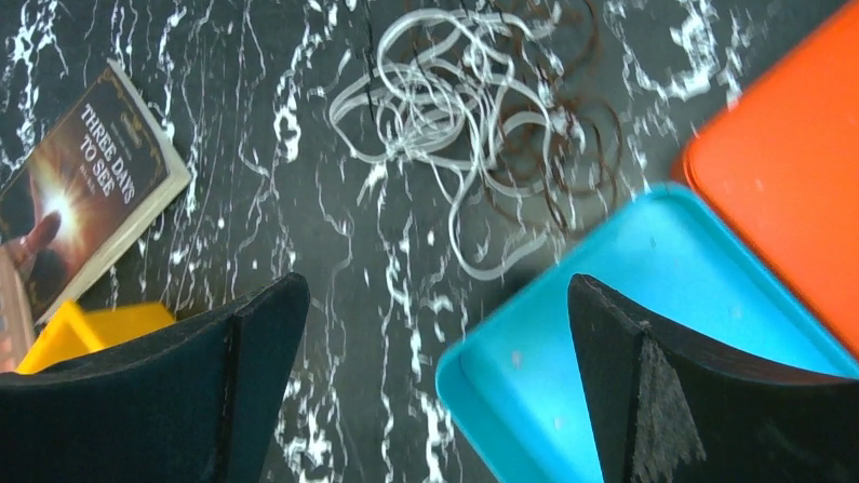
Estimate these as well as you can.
Q1. To make the centring error on the yellow bin at pixel x=81, y=332 worse, should the camera be rotated right or left?
A1. right

Q2. If a spotlight crossed the photo starting at the right edge, would it light the yellow bin at pixel x=81, y=332 after or before lighting the centre?
A2. after

